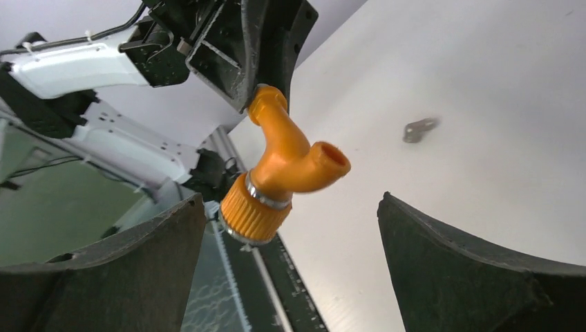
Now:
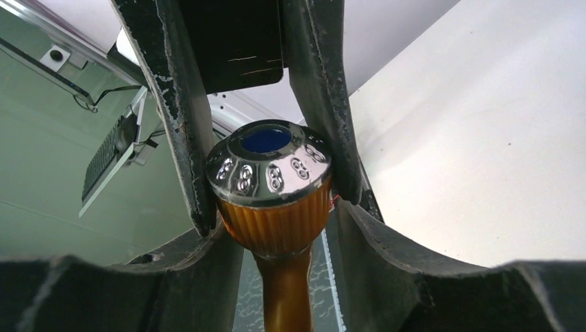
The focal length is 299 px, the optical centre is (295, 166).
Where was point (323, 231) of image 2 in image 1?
[222, 247]
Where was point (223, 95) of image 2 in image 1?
[111, 121]
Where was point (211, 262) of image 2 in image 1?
on the gripper
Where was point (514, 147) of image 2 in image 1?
[360, 151]
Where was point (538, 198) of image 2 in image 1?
[377, 184]
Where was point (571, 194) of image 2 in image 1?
[394, 177]
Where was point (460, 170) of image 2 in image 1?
hidden
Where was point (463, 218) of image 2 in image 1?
[333, 209]
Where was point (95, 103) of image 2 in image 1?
out of view
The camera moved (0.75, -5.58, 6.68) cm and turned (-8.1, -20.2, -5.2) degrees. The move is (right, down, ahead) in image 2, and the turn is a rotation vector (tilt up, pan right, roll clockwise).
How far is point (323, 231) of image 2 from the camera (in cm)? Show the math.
Same point in image 1: (222, 247)
Lens distortion: small
Corrected for the turn = (222, 247) rotated by (8.1, 20.2, 5.2) degrees = (325, 199)
Parallax in y = 199 - 231 = -32 px
Pixels from centre = 199 - 166 = 33 px
Depth = (focal length × move down - pixels from centre × move ahead) / parallax = (299 × (-5.58) - 33 × 6.68) / (-32) = (-1668.42 - 220.44) / (-32) = -1888.86 / (-32) = 59.0 cm
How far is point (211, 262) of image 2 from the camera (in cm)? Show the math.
Same point in image 1: it moves with the camera, so can't triangulate
Estimated depth ≈ 8.0 cm
